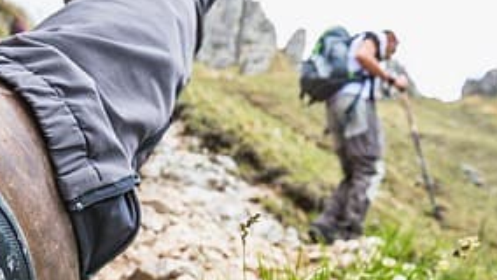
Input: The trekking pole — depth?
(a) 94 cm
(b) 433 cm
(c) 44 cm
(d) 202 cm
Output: (b) 433 cm
